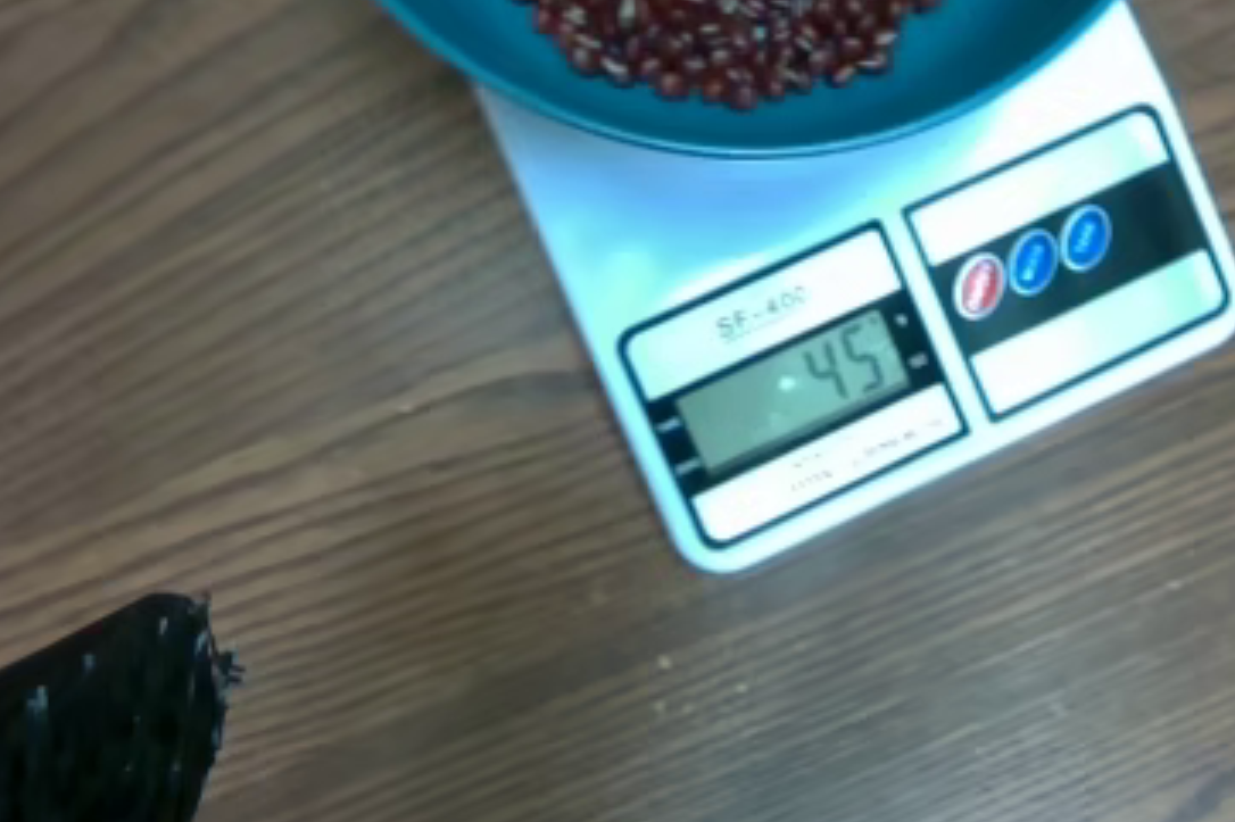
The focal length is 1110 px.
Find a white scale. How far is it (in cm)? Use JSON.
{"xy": [861, 312], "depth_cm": 26.1}
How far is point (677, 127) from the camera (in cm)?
22.8
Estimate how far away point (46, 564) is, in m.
0.260
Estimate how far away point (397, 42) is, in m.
0.279
